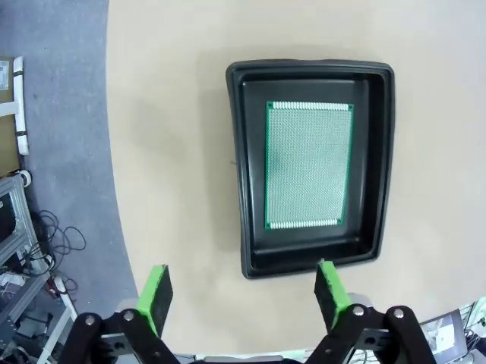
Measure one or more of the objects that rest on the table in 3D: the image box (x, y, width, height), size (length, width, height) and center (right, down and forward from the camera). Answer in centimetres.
1. black plastic tray: [226, 60, 168, 218]; [18.5, 13.7, 3.4]; [6.2, -0.8, 22.9] cm

